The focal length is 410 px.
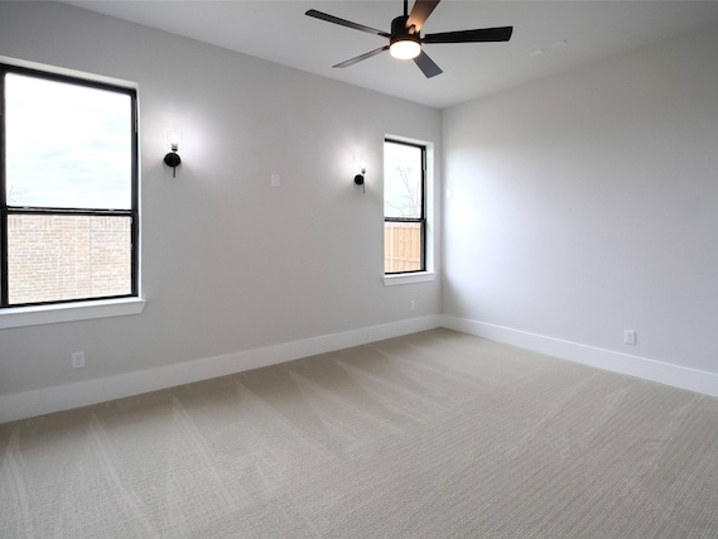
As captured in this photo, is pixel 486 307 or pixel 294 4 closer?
pixel 294 4

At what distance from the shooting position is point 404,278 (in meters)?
5.28

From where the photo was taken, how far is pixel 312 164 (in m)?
4.37

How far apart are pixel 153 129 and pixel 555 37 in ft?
11.6

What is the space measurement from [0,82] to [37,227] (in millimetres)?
1049

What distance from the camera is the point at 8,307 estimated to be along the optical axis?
2.97m

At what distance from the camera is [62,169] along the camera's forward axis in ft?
10.3

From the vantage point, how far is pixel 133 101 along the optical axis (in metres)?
3.43

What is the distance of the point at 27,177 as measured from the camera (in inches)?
119

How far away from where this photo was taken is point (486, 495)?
2105 millimetres

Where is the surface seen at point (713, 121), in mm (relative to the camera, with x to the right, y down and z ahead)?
(2931, -1221, 3355)

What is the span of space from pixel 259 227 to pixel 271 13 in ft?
6.01

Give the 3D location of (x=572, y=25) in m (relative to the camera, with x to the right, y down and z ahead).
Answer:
(1.74, -1.99, 3.32)

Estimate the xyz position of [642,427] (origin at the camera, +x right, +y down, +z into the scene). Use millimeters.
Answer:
(1983, 1102, 2835)

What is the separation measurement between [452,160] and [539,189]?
135 centimetres

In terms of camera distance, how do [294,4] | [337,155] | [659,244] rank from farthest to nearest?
[337,155]
[659,244]
[294,4]

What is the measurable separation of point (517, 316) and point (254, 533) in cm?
388

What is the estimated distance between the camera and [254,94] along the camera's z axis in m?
3.94

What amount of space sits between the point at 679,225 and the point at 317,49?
11.8ft

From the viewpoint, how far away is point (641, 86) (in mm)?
3741

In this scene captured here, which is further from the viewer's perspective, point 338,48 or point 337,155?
point 337,155

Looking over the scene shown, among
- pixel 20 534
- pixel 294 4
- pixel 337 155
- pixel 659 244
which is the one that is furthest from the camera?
pixel 337 155

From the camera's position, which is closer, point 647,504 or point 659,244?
point 647,504
